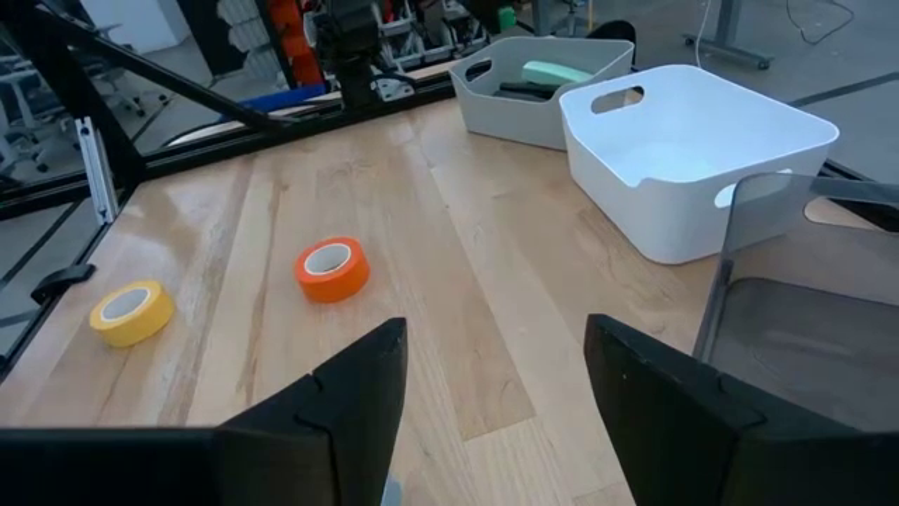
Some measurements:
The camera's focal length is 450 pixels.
Does nudging the orange tape roll at x=332, y=264 toward the left edge of the picture mean closing in on the yellow roll at x=132, y=311 sideways?
Yes.
If you stood opposite the camera facing the lens, which side is the yellow roll at x=132, y=311 on, left or right?
Right.
